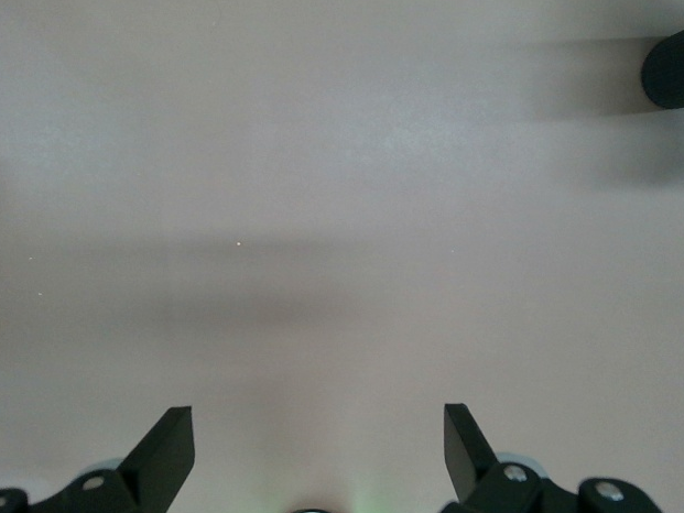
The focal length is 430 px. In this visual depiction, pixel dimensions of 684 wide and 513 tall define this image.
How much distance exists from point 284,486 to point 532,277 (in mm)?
518

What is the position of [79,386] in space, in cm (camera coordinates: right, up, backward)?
(-41.5, -20.7, -67.5)

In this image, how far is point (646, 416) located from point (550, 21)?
613 mm

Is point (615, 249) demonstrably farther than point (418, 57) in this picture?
Yes

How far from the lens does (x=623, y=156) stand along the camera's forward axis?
590mm

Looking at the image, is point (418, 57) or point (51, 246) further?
point (51, 246)

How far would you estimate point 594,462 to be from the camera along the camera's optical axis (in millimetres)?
680

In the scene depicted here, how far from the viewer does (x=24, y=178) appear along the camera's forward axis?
2.014 feet

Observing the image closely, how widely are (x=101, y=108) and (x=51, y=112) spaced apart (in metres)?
0.07

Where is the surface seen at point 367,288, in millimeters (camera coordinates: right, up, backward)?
(38, -48, -634)

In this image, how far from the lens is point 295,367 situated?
660 millimetres

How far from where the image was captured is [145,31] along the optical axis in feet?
1.88

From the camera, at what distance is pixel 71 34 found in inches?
22.69

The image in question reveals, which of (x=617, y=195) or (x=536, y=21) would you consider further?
(x=617, y=195)

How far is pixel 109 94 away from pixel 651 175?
30.31 inches

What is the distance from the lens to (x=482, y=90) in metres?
0.58

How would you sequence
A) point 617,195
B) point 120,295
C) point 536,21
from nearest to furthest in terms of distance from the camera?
point 536,21, point 617,195, point 120,295

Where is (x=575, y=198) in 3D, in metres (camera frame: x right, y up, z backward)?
(0.334, 0.083, -0.602)

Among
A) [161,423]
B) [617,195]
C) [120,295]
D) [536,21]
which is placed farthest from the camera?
[120,295]

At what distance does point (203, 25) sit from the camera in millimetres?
571

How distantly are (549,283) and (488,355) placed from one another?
141 millimetres

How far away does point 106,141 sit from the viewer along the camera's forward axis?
602 millimetres

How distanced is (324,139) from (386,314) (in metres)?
0.27
